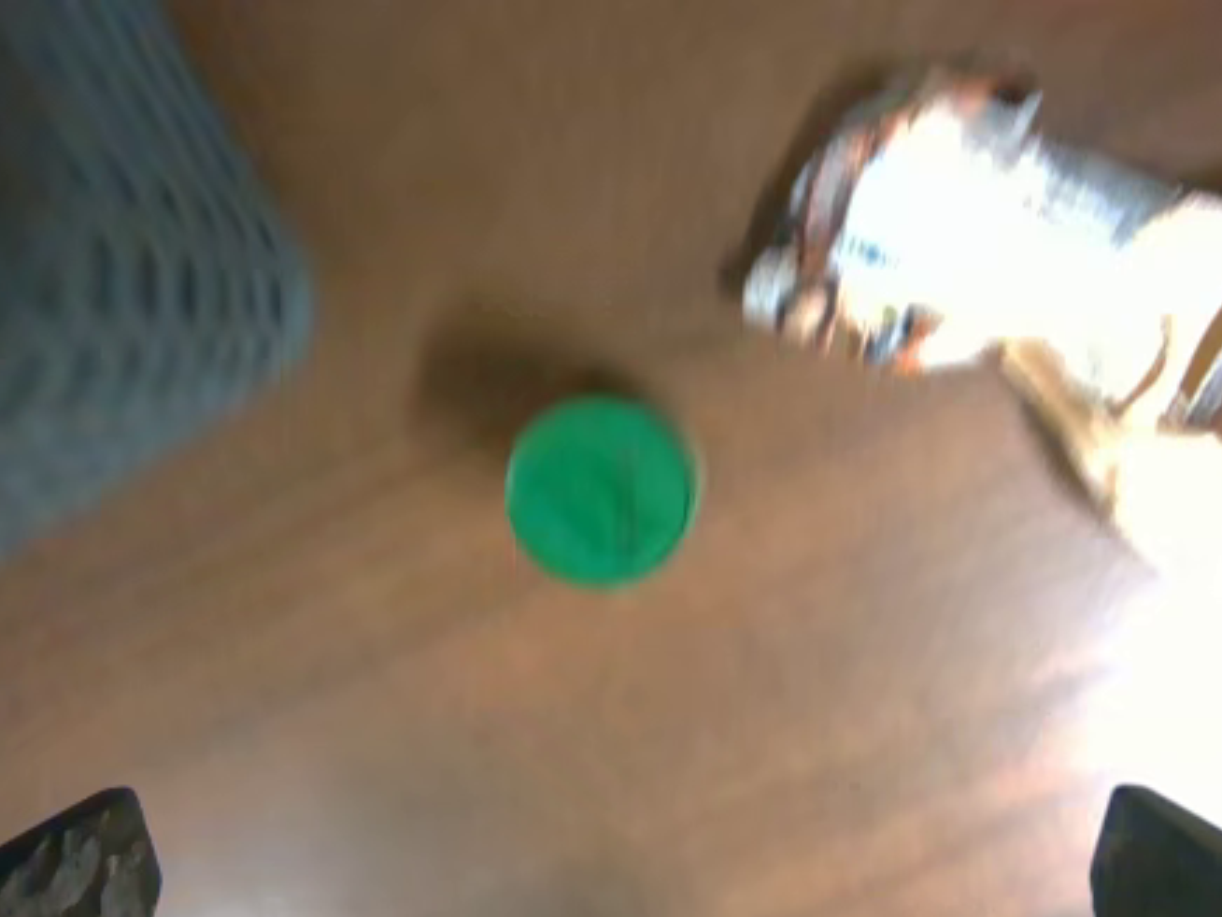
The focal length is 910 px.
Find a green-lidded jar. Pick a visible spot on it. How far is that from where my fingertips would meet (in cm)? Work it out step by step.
Where the fingertips would meet: at (629, 836), depth ≈ 9.5 cm
Green-lidded jar: at (603, 489), depth ≈ 31.3 cm
Forward = object depth - fingertip depth = 31.3 - 9.5 = 21.8 cm
Right of the fingertips ≈ -0.9 cm
Down from the fingertips ≈ -3.9 cm
Straight-line distance = √(forward² + right² + down²) = √(21.8² + (-0.9)² + (-3.9)²) = 22.2 cm
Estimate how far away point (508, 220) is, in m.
0.387
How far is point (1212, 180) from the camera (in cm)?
34.5
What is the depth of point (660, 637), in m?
0.406
